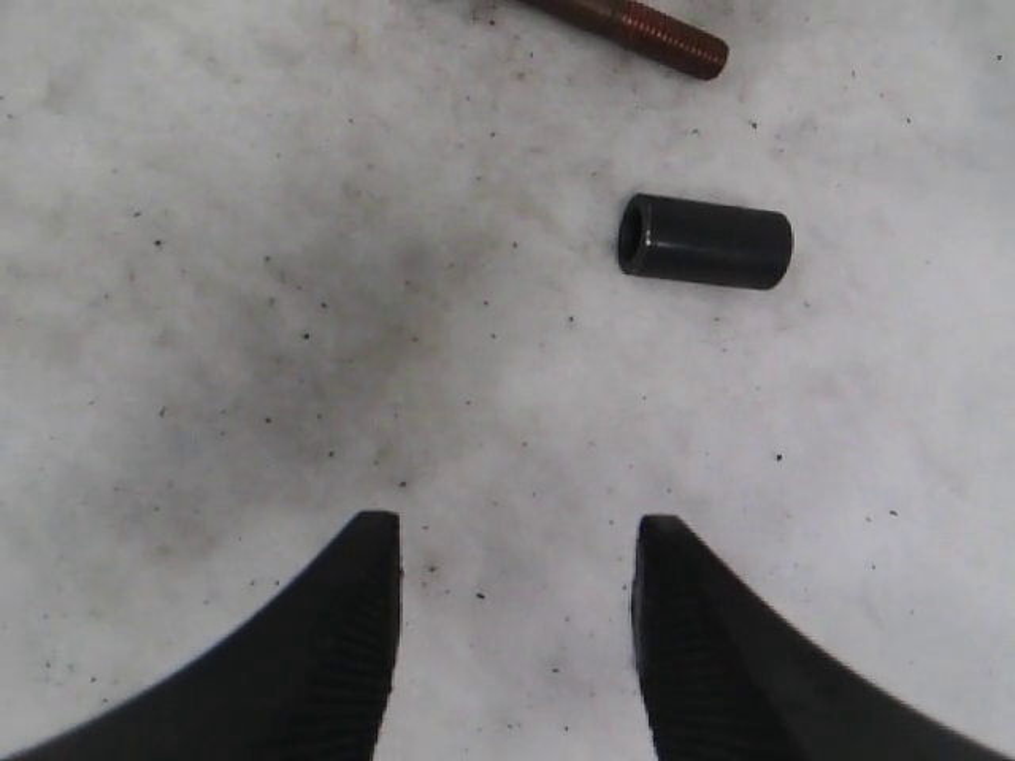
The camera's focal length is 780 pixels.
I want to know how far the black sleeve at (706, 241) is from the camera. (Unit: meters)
Roughly 0.164 meters.
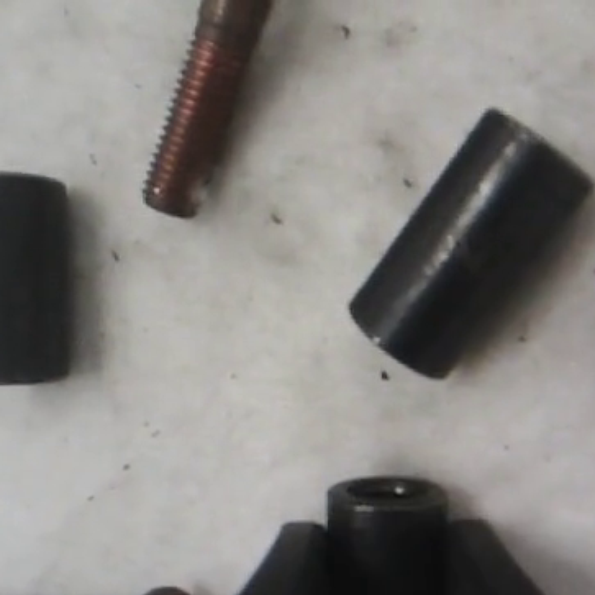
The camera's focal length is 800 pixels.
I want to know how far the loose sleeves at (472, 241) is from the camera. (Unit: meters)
Roughly 0.103 meters.
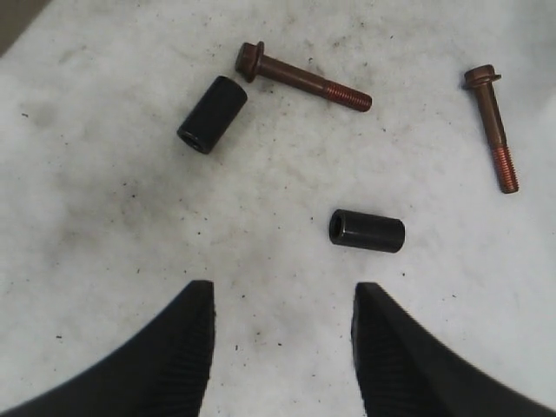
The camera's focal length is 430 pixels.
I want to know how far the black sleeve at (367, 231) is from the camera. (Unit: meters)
Roughly 0.205 meters.
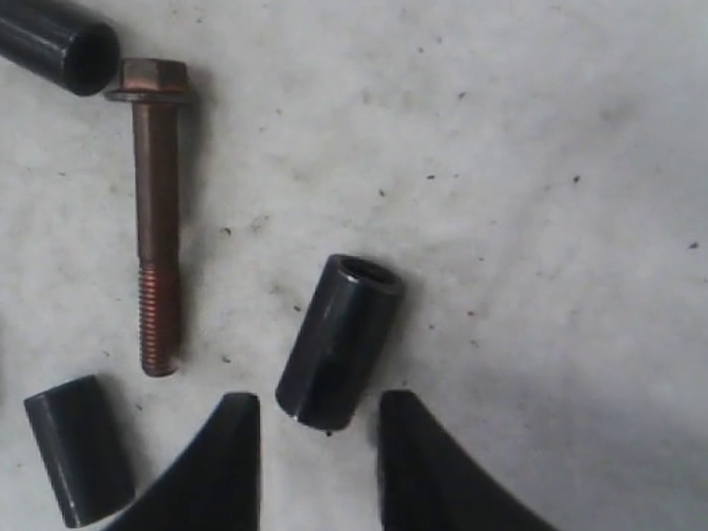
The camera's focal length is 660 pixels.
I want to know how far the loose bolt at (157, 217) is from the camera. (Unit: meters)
Roughly 0.150 meters.
